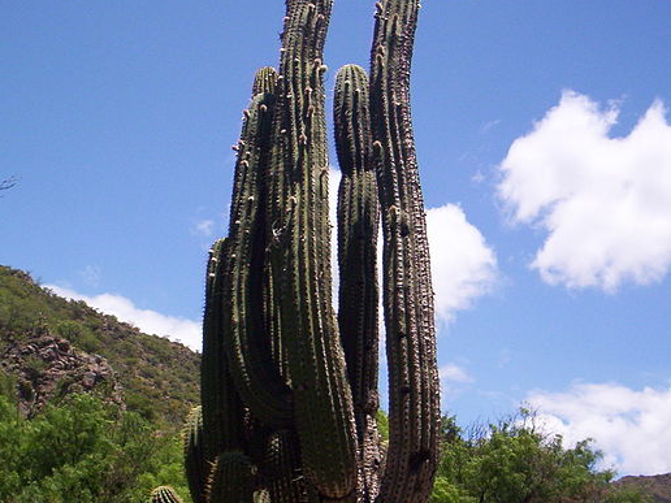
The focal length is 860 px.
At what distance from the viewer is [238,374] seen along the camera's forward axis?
27.5 ft

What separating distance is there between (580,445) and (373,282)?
15.9m

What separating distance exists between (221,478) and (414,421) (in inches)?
70.3

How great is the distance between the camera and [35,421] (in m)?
20.4

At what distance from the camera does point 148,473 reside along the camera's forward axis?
57.1 feet

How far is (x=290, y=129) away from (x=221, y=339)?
90.6 inches

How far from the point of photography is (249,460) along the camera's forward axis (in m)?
7.91

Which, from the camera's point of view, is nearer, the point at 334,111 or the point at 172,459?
the point at 334,111

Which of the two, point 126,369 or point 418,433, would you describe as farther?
point 126,369

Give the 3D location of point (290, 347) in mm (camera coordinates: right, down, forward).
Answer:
(-394, 840, 7535)

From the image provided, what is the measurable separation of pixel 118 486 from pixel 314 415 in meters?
11.8

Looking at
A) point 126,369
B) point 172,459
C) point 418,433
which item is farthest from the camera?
point 126,369

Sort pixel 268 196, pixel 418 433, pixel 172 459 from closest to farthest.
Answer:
1. pixel 418 433
2. pixel 268 196
3. pixel 172 459

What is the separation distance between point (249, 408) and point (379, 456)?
1.34m

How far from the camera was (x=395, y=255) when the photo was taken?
8.23m

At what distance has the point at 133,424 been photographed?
65.5 feet

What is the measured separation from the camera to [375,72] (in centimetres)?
950

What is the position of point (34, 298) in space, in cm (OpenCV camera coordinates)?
(-1938, 303, 5436)

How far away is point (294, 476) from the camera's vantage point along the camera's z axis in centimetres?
814

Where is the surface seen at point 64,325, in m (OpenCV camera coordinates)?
(-15.55, 4.26, 48.59)

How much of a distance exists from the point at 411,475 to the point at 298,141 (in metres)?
3.44

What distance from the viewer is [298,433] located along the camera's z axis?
7769mm
